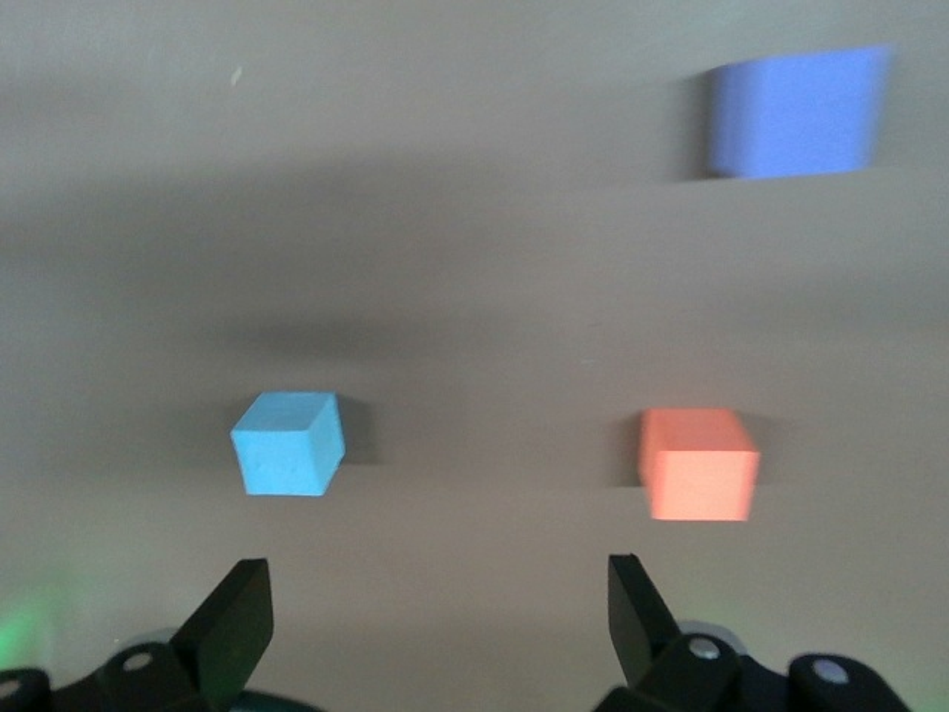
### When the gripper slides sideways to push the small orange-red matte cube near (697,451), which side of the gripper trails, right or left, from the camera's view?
left

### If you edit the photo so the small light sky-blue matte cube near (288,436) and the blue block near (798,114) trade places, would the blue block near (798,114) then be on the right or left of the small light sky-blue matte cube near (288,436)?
left

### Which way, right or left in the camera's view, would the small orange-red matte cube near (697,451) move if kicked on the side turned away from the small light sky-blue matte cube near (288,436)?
left

